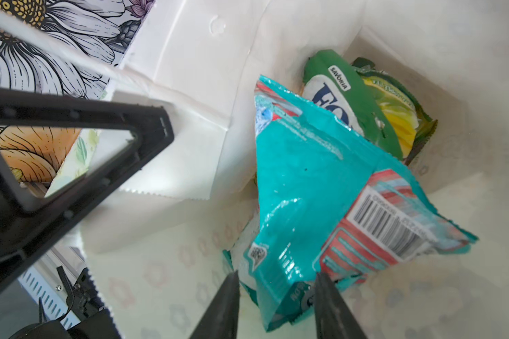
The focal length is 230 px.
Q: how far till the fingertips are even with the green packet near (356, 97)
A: 95 mm.
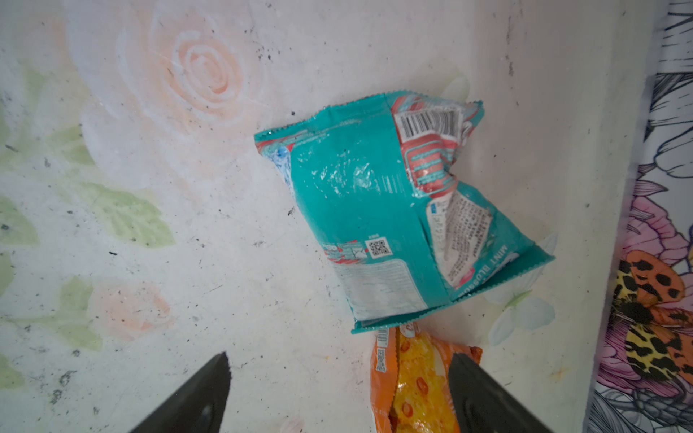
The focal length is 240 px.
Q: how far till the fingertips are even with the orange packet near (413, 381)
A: 43 mm.
